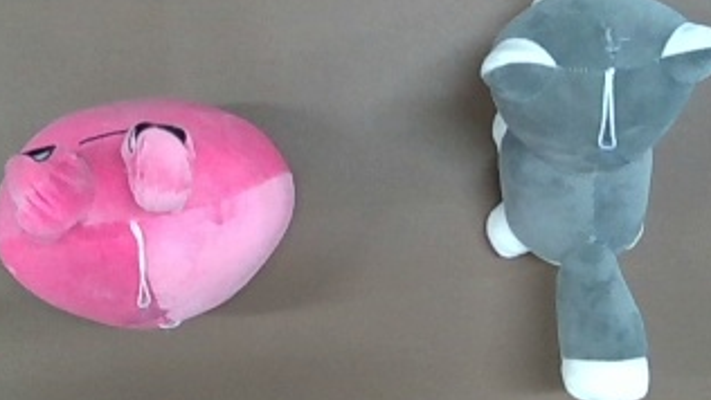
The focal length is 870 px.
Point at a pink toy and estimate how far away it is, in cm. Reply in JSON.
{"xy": [142, 210], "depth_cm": 48.7}
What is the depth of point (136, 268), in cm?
50.5
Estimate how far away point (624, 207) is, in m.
0.552
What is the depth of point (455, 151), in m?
0.640
